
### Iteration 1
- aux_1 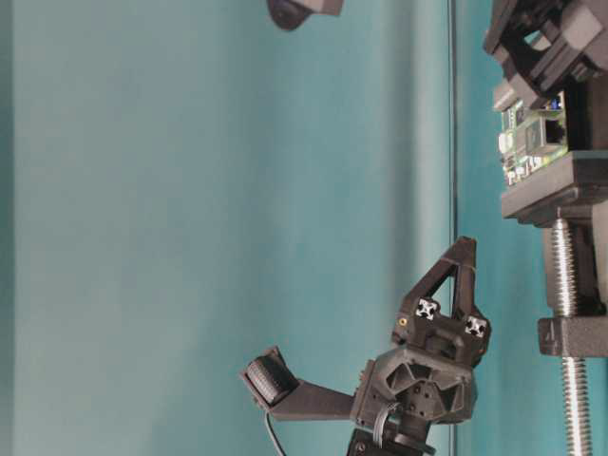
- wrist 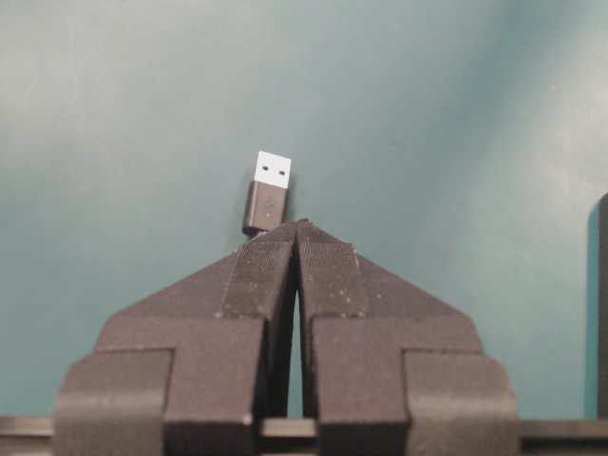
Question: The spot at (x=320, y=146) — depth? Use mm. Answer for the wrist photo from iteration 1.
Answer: 231

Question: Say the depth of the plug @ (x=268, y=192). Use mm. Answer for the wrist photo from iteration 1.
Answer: 209


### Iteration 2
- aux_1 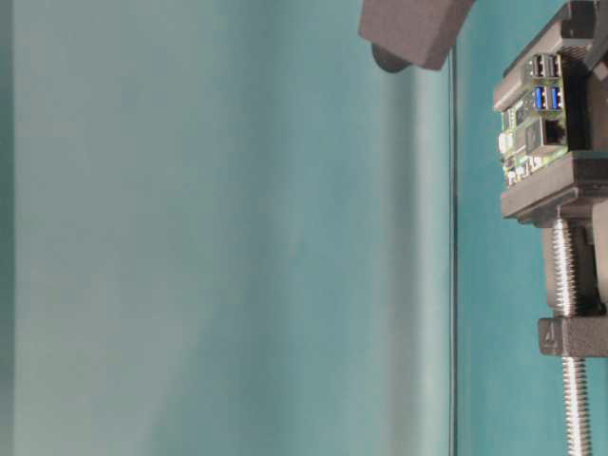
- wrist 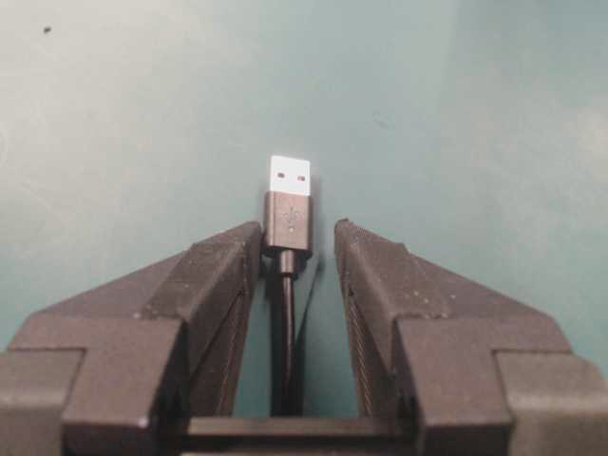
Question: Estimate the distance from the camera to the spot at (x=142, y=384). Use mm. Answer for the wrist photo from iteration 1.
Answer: 71

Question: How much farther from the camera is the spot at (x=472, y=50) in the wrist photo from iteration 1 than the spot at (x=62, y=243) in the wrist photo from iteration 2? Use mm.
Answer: 109

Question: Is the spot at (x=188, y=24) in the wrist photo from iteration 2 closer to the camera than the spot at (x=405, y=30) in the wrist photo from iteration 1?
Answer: Yes

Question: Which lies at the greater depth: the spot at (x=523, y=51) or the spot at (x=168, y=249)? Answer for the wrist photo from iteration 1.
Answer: spot at (x=523, y=51)

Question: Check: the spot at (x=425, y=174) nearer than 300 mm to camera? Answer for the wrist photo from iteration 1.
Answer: Yes

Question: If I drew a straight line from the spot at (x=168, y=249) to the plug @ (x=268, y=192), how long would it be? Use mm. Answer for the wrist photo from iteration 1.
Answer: 38

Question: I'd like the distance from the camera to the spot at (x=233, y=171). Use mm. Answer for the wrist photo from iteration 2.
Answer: 164

